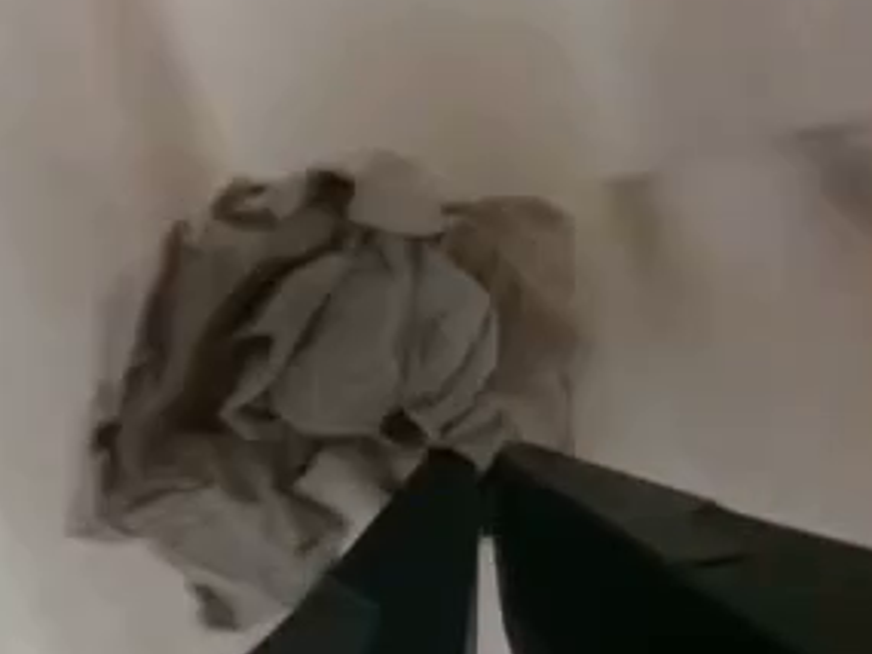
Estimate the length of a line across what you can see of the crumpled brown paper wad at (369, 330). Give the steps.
True span ≈ 7.6 cm
Endpoints: (75, 508), (563, 215)
Apparent span = sqrt((563 - 75)^2 + (508 - 215)^2) = 569 px
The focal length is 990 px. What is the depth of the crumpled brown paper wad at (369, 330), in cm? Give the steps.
Depth = focal length * true span / apparent span = 990 * 7.6 / 569 = 13.2 cm
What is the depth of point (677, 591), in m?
0.06
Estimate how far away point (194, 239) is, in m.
0.12
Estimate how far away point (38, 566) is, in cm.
13.7
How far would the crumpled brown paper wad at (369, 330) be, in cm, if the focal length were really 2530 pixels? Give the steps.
Depth = focal length * true span / apparent span = 2530 * 7.6 / 569 = 33.8 cm
